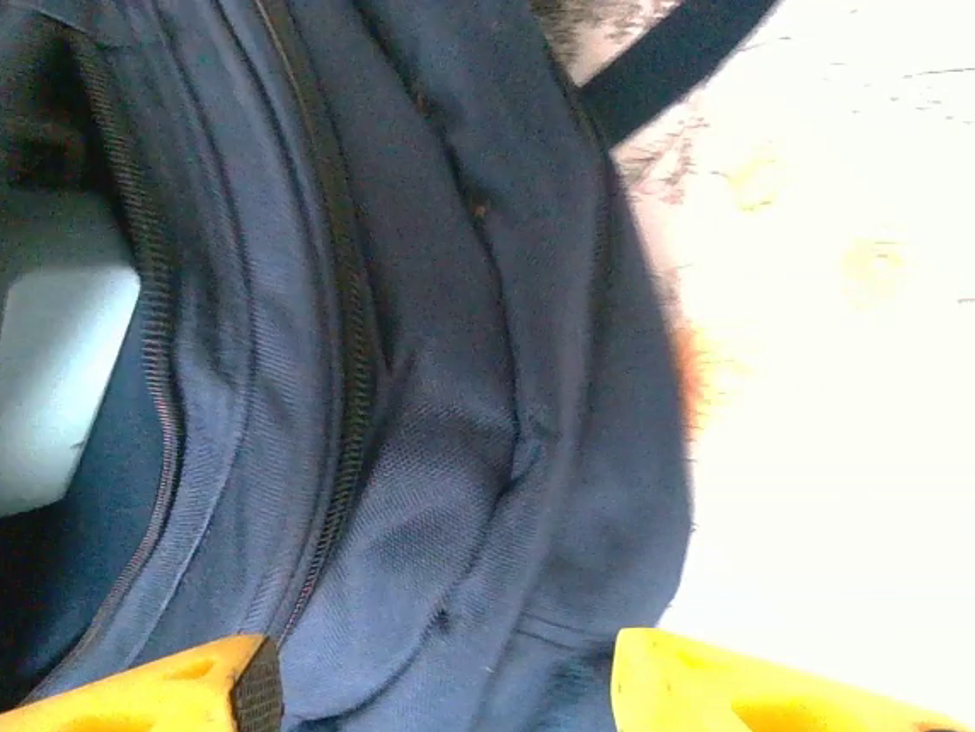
claw tip to the black strap seen at [701, 33] distance ... 18.4 cm.
gap fingertips the bag seen at [380, 444] ... 8.3 cm.
